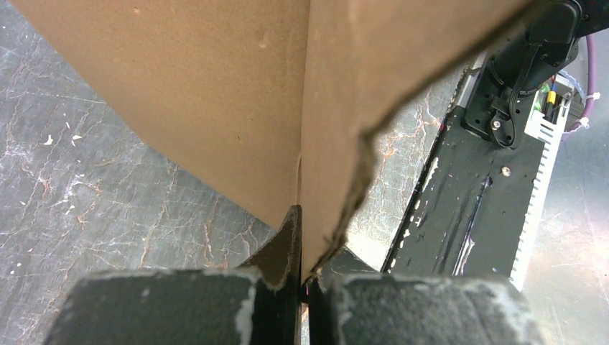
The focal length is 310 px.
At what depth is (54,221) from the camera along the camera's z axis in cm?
28.4

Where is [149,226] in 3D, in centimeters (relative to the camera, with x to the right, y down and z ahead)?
(-15.1, 5.0, 29.1)

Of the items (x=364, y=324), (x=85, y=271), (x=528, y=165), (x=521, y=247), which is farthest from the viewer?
(x=528, y=165)

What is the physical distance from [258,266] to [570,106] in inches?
18.53

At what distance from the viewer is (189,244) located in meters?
0.289

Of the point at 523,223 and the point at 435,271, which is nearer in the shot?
the point at 435,271

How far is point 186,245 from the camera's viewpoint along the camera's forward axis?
0.289 m

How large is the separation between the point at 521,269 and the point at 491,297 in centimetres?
35.2

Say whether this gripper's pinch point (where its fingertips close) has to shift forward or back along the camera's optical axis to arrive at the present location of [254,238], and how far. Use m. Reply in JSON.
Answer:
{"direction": "forward", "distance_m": 0.148}

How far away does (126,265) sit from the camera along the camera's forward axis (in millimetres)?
278

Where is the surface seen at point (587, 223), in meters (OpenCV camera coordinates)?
(0.304, 0.055, 0.336)

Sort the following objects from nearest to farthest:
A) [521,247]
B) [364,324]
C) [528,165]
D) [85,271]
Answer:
[364,324] → [85,271] → [521,247] → [528,165]

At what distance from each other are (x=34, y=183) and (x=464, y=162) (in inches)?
17.24

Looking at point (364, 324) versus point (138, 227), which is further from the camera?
point (138, 227)

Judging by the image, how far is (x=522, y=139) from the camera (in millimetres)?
361

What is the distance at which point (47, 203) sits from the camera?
28.8cm

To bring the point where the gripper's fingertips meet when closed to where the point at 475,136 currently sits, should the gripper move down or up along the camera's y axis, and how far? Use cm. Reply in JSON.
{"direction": "up", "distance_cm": 6.1}

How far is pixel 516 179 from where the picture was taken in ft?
1.125

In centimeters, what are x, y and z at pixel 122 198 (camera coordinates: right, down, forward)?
(-18.0, 2.4, 29.6)

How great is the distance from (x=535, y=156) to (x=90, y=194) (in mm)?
476

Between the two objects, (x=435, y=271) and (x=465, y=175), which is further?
(x=465, y=175)

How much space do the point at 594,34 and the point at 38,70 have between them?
2.271ft

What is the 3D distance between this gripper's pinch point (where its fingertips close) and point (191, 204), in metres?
0.190

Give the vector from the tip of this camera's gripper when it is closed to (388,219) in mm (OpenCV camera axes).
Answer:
(82, 29, 168)

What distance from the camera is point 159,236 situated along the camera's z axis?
28.9cm

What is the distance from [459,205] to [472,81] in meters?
0.163

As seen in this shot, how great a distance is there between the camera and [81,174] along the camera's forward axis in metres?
0.300
